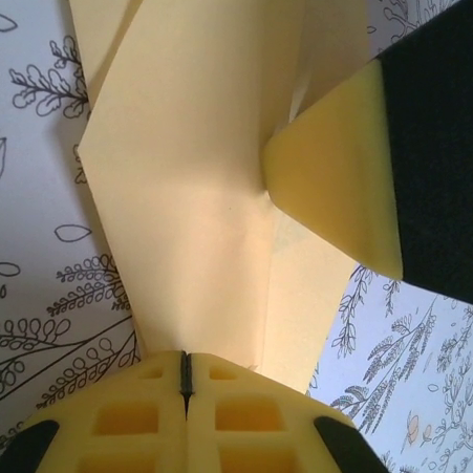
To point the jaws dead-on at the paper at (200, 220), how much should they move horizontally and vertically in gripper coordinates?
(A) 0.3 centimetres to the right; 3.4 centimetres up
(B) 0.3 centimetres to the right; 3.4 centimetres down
A
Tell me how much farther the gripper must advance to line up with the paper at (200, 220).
1.1 centimetres
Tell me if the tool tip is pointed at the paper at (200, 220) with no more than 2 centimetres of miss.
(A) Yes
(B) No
B
